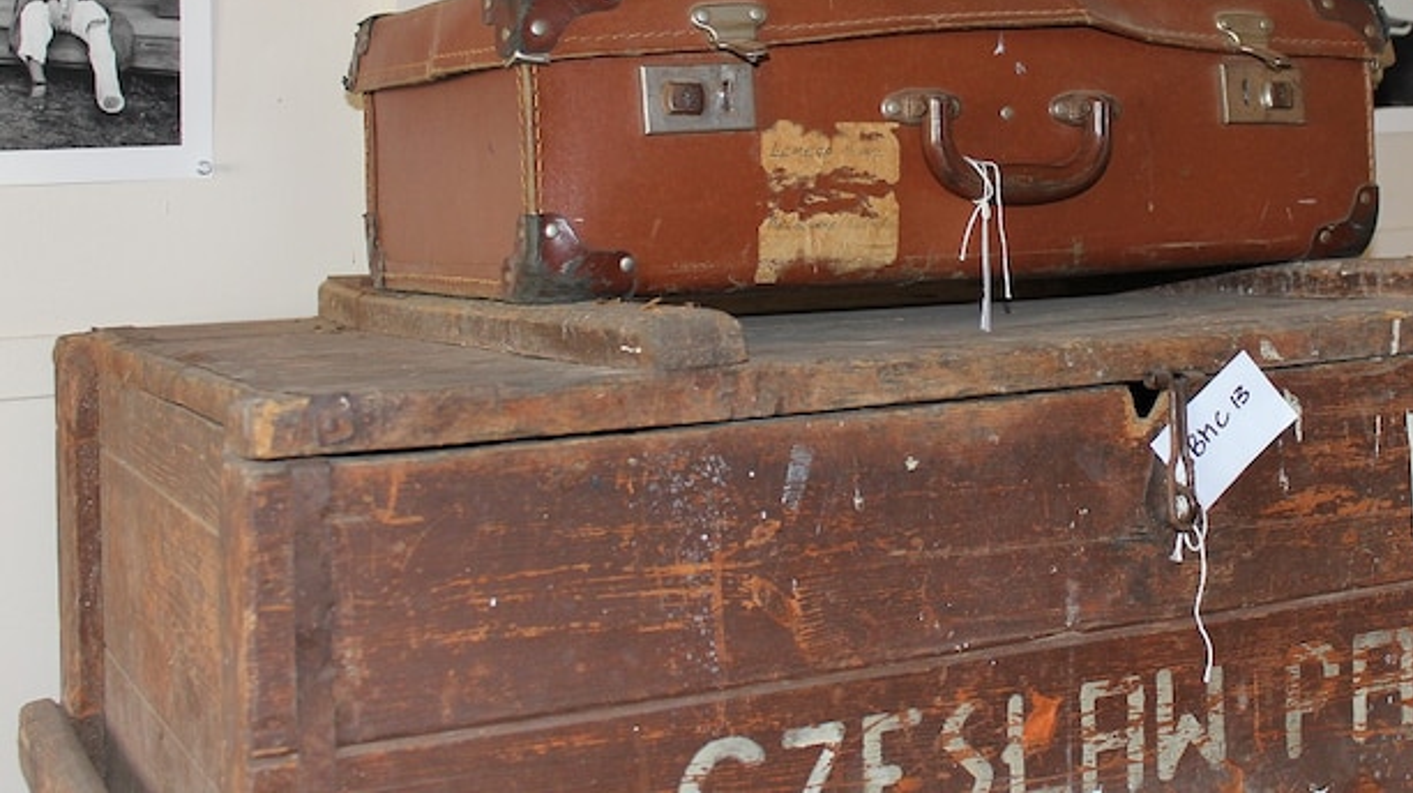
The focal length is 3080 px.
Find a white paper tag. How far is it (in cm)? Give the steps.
Location: (1229, 425)
Edges: (1195, 496), (1264, 374)
Apparent span = sqrt((1264 - 1195)^2 + (496 - 374)^2) = 140 px
Actual span ≈ 7.9 cm
Depth = focal length * actual span / apparent span = 3080 * 7.9 / 140 = 173.8 cm
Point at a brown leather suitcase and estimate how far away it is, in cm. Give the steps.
Location: (856, 130)
Edges: (367, 148), (1363, 121)
Apparent span = sqrt((1363 - 367)^2 + (148 - 121)^2) = 996 px
Actual span ≈ 58.7 cm
Depth = focal length * actual span / apparent span = 3080 * 58.7 / 996 = 181.5 cm
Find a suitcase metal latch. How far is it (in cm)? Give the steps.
Location: (697, 97)
Edges: (641, 100), (752, 97)
Apparent span = sqrt((752 - 641)^2 + (100 - 97)^2) = 111 px
Actual span ≈ 6.3 cm
Depth = focal length * actual span / apparent span = 3080 * 6.3 / 111 = 174.8 cm
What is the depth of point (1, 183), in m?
2.01
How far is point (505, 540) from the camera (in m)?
1.54
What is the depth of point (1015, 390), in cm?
167.8
